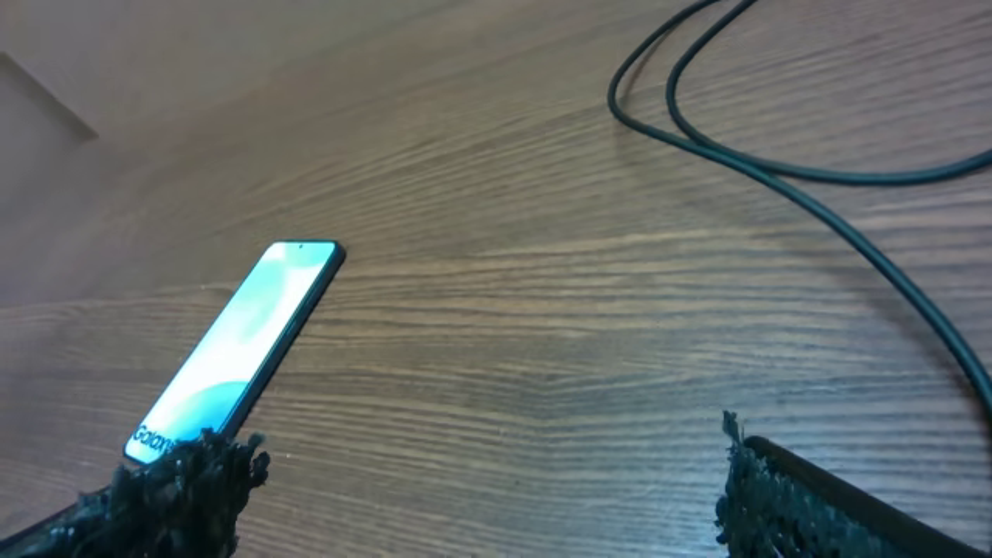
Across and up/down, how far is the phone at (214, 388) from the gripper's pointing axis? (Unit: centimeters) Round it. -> Left by 16 cm, down by 10 cm
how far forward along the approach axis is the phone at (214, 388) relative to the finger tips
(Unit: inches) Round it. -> Approx. 6 in
